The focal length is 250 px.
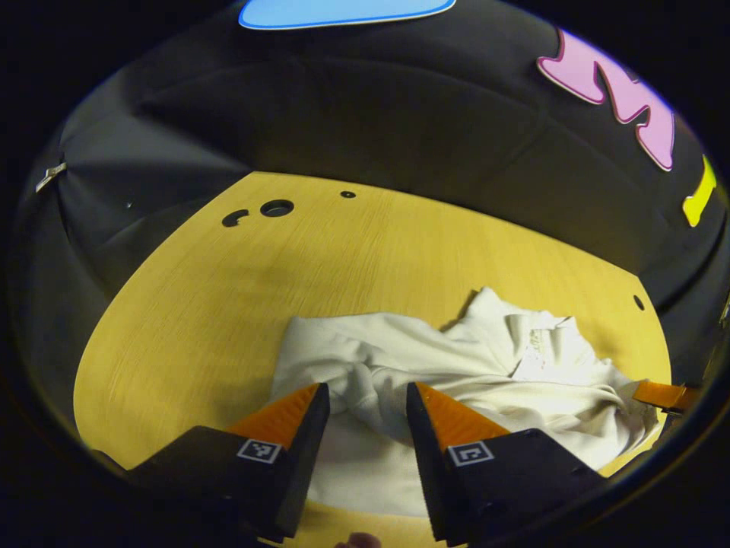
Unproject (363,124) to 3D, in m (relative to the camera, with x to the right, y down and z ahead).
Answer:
(-0.003, -0.252, 0.298)

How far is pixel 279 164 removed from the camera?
1.337 feet

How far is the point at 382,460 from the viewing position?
128mm

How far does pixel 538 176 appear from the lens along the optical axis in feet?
0.95

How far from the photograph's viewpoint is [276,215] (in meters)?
0.35

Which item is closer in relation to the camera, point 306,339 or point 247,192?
point 306,339

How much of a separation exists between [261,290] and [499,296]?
0.30 m

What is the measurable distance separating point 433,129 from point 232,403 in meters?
0.43

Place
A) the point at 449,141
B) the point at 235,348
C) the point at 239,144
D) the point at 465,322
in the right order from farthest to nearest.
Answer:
the point at 239,144 → the point at 449,141 → the point at 465,322 → the point at 235,348

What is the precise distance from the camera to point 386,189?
16.65 inches

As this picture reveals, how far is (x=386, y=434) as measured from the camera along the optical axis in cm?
13.9

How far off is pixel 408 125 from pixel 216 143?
0.36m

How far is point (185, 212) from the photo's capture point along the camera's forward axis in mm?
414

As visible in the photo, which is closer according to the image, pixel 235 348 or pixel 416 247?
pixel 235 348

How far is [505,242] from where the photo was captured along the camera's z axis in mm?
380

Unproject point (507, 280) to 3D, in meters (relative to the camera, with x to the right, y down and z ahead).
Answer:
(0.213, 0.010, 0.320)

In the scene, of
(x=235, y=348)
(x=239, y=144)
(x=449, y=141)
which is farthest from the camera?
(x=239, y=144)

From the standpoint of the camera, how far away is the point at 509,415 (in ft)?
0.52

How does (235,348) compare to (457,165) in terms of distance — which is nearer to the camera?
(235,348)

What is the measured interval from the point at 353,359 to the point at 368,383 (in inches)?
1.11

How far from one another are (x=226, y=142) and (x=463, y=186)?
450 mm

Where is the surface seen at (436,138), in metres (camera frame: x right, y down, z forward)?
(0.103, -0.225, 0.294)

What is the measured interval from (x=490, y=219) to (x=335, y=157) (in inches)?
12.37
